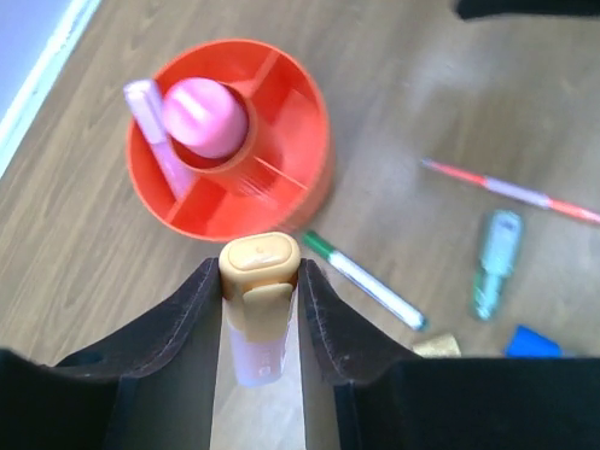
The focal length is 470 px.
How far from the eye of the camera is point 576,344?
367 millimetres

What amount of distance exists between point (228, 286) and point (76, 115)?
0.412 metres

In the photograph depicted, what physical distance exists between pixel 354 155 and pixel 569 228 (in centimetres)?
17.9

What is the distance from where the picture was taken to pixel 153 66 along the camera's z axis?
45.7 cm

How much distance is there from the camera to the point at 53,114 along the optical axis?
0.472 meters

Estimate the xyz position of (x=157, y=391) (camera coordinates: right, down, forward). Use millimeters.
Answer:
(-20, 24, 66)

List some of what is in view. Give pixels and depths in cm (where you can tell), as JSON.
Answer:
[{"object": "round orange holder", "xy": [308, 157]}, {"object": "orange-capped highlighter", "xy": [260, 263], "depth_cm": 13.2}, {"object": "pink highlighter", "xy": [150, 133], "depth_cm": 33.2}, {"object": "pink knob", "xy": [205, 115], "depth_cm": 27.1}]

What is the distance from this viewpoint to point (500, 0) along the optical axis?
8.92 inches

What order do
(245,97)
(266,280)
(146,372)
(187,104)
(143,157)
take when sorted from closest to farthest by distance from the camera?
(146,372) < (266,280) < (187,104) < (245,97) < (143,157)

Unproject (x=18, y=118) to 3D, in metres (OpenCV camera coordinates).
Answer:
(-0.301, -0.114, 0.487)

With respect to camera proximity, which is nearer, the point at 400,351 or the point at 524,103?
the point at 400,351

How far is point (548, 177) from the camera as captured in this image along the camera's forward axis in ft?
1.257

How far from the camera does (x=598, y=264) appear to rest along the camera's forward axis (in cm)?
37.0

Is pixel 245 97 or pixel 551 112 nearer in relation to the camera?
pixel 245 97

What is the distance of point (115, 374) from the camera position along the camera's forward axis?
6.2cm

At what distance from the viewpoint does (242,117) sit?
28.8 cm

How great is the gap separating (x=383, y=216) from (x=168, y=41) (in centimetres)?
27.2

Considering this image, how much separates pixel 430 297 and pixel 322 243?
9.8 cm
